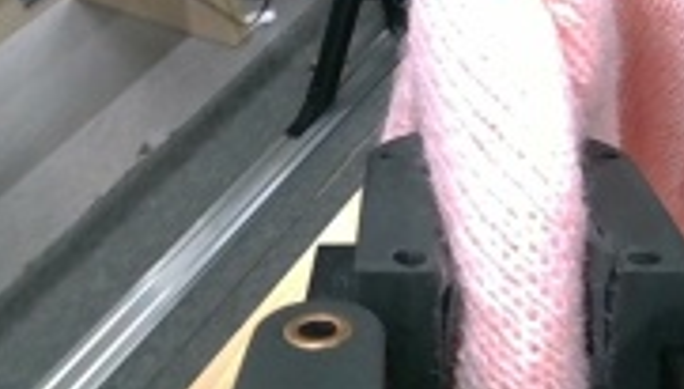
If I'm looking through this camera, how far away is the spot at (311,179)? 1.46 metres.
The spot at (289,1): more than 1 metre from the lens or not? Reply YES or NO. YES.
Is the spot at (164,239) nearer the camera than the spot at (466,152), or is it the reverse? The spot at (466,152).
